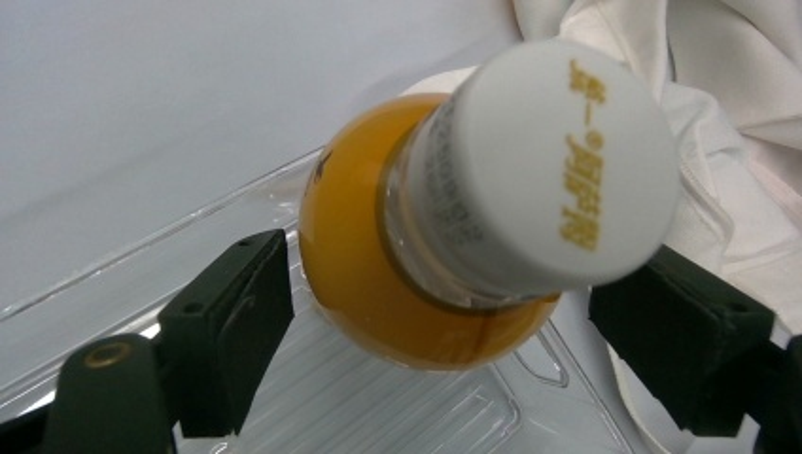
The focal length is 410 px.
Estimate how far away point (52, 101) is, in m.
0.194
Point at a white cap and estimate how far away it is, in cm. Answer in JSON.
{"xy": [543, 174], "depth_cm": 4.6}
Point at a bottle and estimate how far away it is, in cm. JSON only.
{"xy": [490, 193], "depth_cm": 4.5}
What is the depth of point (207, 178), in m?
0.205
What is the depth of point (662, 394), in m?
0.077
